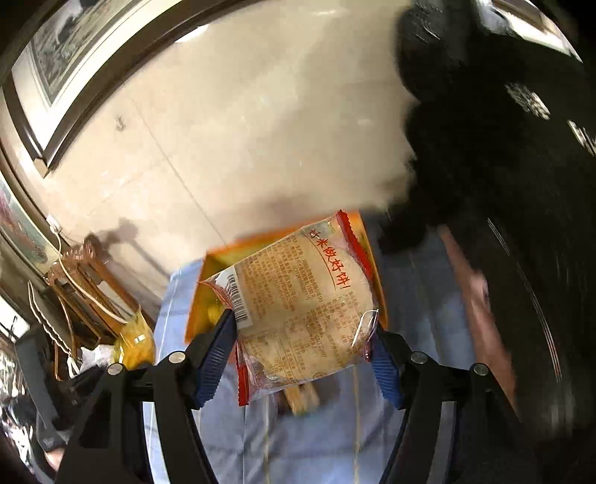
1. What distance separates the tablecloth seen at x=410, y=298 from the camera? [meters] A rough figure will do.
0.35 m
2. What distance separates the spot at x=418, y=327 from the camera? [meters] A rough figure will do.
0.32 m
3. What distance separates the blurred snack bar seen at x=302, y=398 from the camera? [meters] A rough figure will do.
0.30 m
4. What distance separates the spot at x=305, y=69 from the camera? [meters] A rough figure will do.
0.27 m
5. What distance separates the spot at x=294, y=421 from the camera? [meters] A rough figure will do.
0.28 m
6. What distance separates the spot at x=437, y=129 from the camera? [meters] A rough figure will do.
0.26 m
